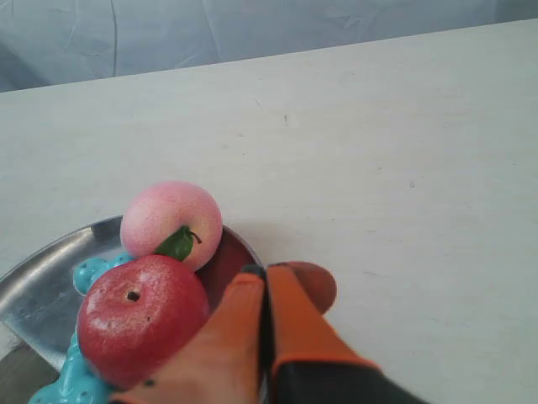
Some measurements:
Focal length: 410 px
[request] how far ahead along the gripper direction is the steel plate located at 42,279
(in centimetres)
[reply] 21.4 centimetres
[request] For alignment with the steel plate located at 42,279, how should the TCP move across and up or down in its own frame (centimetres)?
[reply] left 19.3 centimetres, then down 13.2 centimetres
